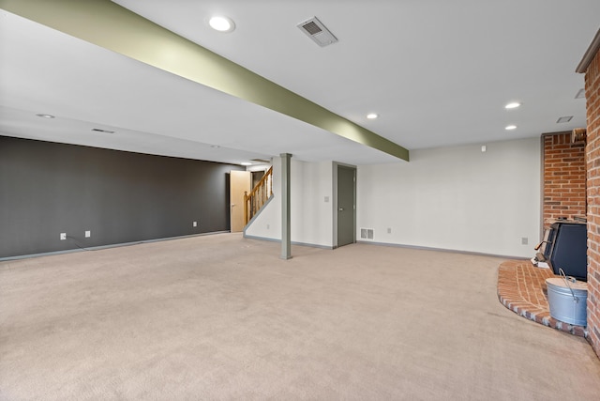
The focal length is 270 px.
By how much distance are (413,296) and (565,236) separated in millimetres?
1715

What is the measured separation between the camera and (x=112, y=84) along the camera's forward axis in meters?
2.09

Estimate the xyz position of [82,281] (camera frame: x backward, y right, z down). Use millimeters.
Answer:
(-3781, -2997, 1109)

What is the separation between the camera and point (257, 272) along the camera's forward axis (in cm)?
423

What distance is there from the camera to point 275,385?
1.72 meters

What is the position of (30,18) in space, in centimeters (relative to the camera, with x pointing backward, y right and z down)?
(-136, -134, -90)

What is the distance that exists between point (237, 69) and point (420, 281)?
11.2ft

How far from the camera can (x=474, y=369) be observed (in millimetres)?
1864

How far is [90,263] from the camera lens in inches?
187

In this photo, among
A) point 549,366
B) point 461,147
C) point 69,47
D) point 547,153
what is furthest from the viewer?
point 461,147

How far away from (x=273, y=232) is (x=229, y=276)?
3.24 metres

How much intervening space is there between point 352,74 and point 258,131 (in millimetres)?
1508

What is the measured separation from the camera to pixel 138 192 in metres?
6.72

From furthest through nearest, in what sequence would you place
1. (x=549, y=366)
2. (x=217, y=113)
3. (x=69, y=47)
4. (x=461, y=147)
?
(x=461, y=147) > (x=217, y=113) > (x=549, y=366) > (x=69, y=47)

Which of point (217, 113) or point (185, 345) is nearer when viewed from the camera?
point (185, 345)

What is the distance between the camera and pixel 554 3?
1580 mm

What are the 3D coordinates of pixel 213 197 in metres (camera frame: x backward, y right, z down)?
(-8.32, -2.62, -0.09)

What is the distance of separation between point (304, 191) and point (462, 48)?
485 centimetres

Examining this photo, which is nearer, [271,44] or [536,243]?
[271,44]

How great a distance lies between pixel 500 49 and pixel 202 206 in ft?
24.7

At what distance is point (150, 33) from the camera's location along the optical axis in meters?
1.78

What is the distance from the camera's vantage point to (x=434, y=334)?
2316 millimetres
